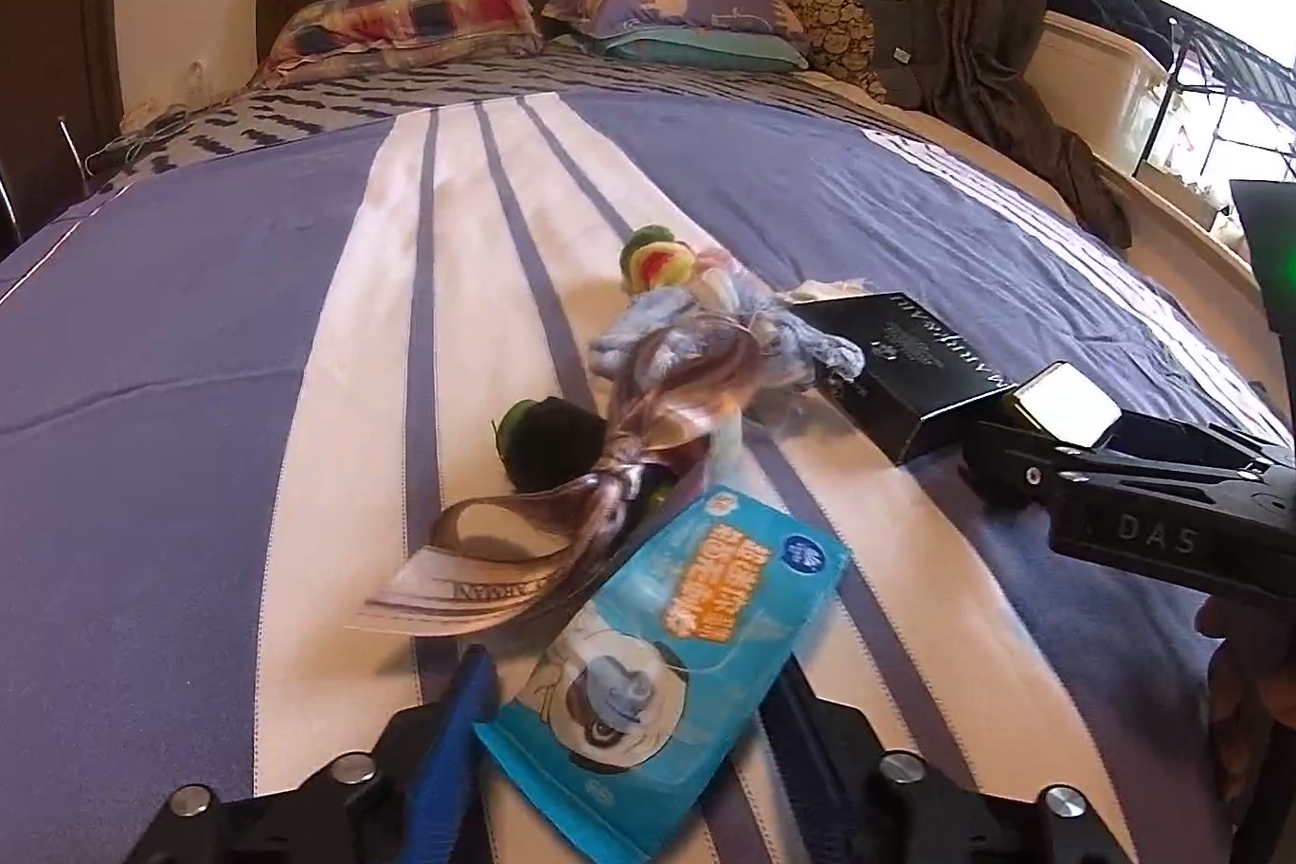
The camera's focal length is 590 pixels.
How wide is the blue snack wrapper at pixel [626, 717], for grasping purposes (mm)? 39 millimeters
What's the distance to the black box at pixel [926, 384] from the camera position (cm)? 18.3 centimeters
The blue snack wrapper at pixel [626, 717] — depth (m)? 0.102 meters
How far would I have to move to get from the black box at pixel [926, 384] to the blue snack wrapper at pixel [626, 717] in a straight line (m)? 0.155 meters
